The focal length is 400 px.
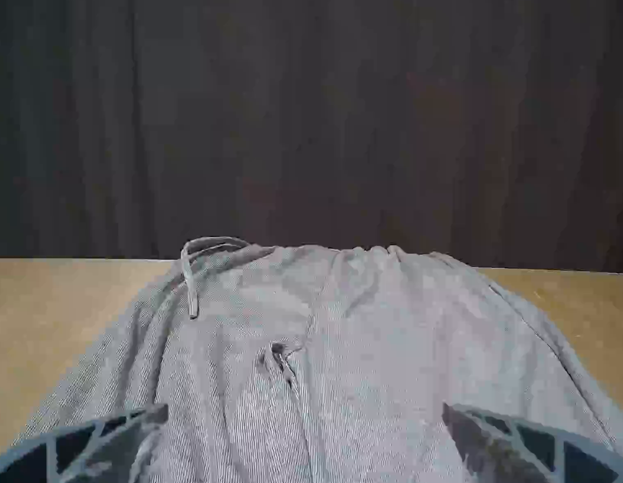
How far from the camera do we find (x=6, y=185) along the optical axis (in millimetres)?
1082

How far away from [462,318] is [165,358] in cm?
27.6

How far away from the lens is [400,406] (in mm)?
278

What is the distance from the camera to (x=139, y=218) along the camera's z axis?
45.00 inches

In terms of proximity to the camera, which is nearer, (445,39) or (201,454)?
(201,454)

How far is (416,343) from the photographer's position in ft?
1.13

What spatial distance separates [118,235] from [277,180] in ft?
1.63

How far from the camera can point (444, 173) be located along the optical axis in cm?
111.7

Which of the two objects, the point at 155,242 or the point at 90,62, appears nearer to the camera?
the point at 90,62

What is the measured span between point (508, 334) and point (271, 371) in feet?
0.78

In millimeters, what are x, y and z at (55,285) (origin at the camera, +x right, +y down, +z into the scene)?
(-288, 45, 425)

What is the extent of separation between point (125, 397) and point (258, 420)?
0.10m

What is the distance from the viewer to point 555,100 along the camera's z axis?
1030 mm

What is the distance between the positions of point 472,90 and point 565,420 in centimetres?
96.2

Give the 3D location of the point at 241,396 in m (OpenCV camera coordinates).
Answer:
(-0.050, 0.108, 0.269)

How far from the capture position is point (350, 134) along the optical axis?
1086mm

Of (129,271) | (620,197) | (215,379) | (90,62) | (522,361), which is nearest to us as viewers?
(215,379)

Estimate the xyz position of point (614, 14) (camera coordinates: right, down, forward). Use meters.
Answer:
(0.801, -0.627, 0.942)

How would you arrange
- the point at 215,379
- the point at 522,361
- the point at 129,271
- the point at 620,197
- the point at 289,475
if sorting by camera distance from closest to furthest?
the point at 289,475 < the point at 215,379 < the point at 522,361 < the point at 129,271 < the point at 620,197

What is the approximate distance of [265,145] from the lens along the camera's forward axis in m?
1.09

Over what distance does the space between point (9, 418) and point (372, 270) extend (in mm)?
369

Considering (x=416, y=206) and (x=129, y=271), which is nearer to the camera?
(x=129, y=271)

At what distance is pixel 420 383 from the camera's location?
300 mm
